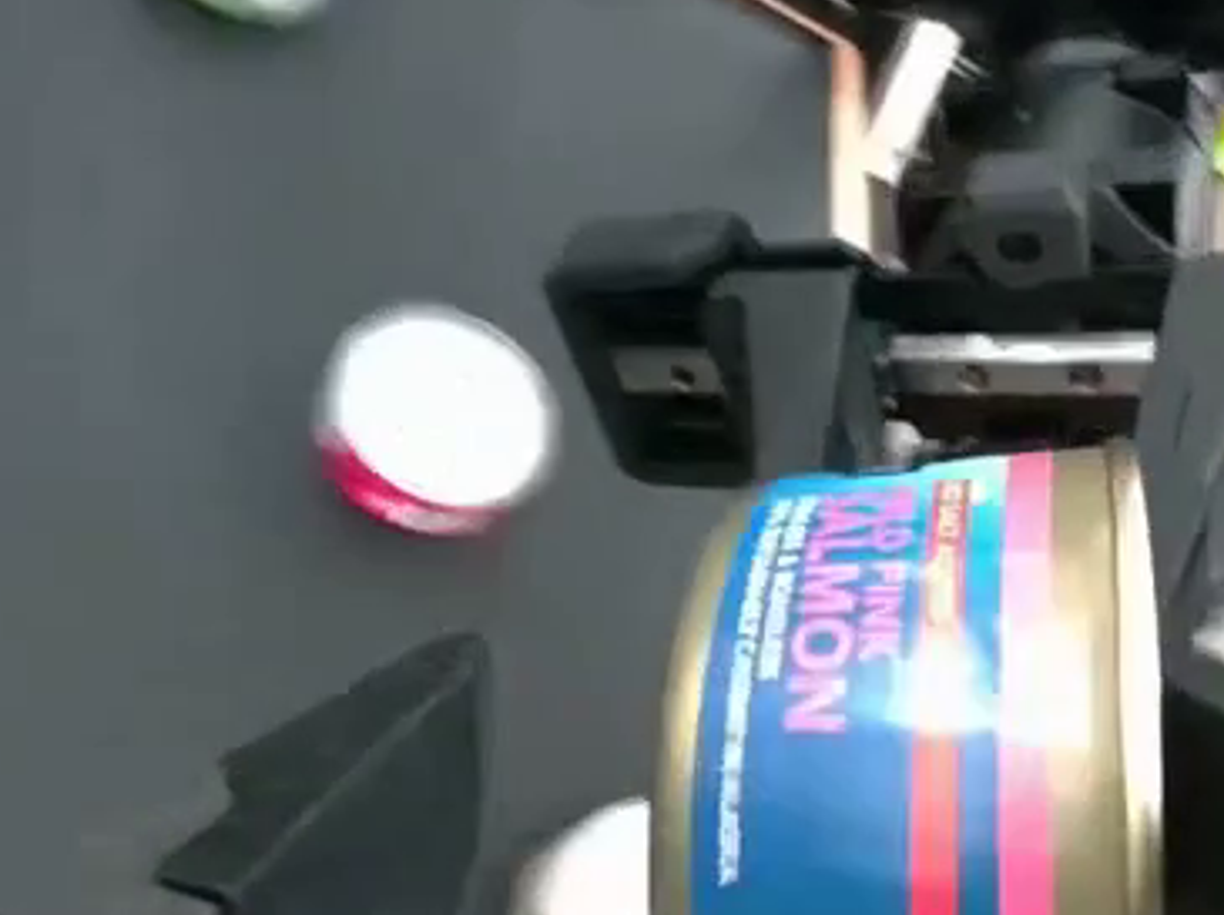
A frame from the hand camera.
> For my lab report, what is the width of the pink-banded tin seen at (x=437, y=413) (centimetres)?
~8.9 cm.
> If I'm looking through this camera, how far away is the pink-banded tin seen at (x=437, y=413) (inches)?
~16.5 in.
